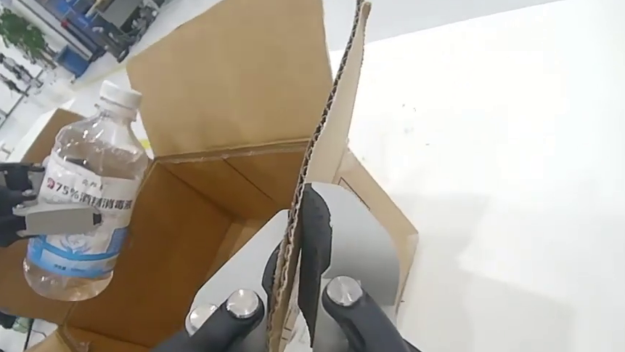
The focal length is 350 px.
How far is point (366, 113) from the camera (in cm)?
50.3
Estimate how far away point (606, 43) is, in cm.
33.5
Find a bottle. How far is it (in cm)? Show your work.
Pixel: (99, 162)
Endpoints: (55, 299), (121, 88)
Apparent size = √((121 - 55)² + (299 - 88)²) = 221 px
Real size ≈ 18.1 cm
Distance = focal length × real size / apparent size = 350 × 18.1 / 221 = 28.7 cm
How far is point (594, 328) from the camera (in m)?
0.239
